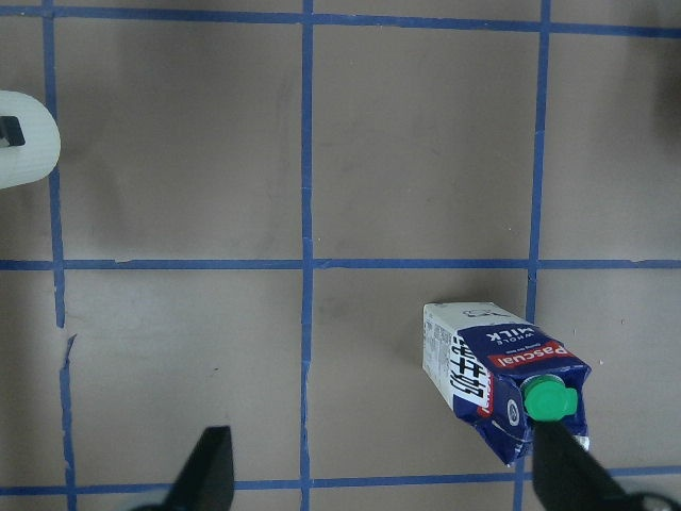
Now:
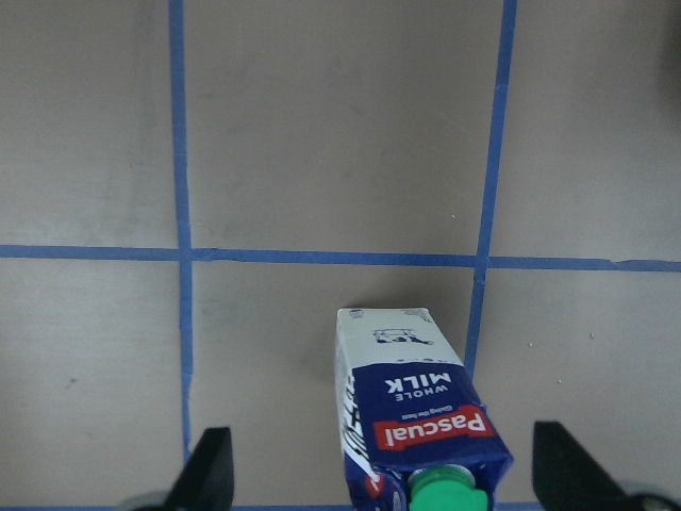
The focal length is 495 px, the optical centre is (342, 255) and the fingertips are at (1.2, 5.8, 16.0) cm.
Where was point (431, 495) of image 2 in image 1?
[539, 392]
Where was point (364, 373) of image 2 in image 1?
[469, 331]
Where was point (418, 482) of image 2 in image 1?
[528, 385]
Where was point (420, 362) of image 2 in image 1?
[507, 323]
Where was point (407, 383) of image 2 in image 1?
[502, 335]
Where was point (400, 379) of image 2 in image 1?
[497, 333]
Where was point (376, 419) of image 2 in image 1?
[488, 354]
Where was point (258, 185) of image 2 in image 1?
[363, 209]
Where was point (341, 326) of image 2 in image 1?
[431, 314]
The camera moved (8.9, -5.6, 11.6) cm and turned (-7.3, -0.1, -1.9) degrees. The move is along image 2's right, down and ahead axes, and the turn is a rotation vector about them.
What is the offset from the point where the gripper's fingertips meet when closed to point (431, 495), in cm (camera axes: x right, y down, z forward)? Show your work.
Match in image 1: (539, 392)
Lens distortion: small
Corrected for the turn = (539, 392) rotated by (7.3, 0.1, 1.9) degrees = (531, 332)
Disparity in y = 332 - 495 = -163 px
Pixels from centre = 332 - 255 = 77 px
Depth = (focal length * move down - pixels from centre * move ahead) / disparity = (495 * (-5.6) - 77 * 11.6) / (-163) = (-2772 - 893.2) / (-163) = -3665.2 / (-163) = 22.5 cm
Right of the camera = (x - centre x) * depth / focal length = (431 - 342) * 22.5 / 495 = 4.0 cm
Down from the camera = (y - centre y) * depth / focal length = (495 - 255) * 22.5 / 495 = 10.9 cm
From the fingertips = (right, down, depth) - fingertips = (4.0, 10.9, 22.5) - (1.2, 5.8, 16.0) = (2.8, 5.1, 6.5) cm
Is that point where the fingertips would close? no
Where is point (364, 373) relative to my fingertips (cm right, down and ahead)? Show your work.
Match in image 1: (469, 331)
Lens distortion: small
Corrected for the turn = (469, 331) rotated by (7.3, 0.1, 1.9) degrees = (467, 271)
Disparity in x = 467 - 364 = 103 px
Pixels from centre = 467 - 342 = 125 px
Depth = (focal length * move right - pixels from centre * move ahead) / disparity = (495 * 8.9 - 125 * 11.6) / 103 = (4405.5 - 1450) / 103 = 2955.5 / 103 = 28.7 cm
Right of the camera = (x - centre x) * depth / focal length = (364 - 342) * 28.7 / 495 = 1.3 cm
Down from the camera = (y - centre y) * depth / focal length = (373 - 255) * 28.7 / 495 = 6.8 cm
From the fingertips = (right, down, depth) - fingertips = (1.3, 6.8, 28.7) - (1.2, 5.8, 16.0) = (0.1, 1.0, 12.7) cm
Is that point where the fingertips would close? no
